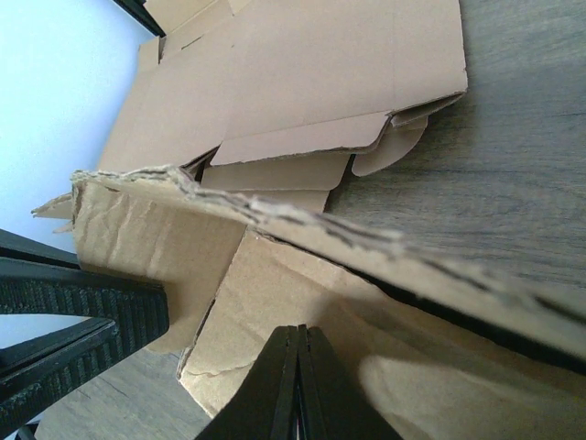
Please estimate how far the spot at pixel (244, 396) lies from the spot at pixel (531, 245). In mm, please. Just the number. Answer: 238
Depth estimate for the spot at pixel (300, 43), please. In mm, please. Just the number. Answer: 410
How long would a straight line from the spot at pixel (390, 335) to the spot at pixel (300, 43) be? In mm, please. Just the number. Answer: 398
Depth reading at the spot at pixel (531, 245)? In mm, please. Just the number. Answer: 231
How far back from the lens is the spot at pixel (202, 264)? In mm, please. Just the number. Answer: 118
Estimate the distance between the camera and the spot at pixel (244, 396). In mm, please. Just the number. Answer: 60
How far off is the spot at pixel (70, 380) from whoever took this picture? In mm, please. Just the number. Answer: 99
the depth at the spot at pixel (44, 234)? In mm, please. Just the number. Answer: 569
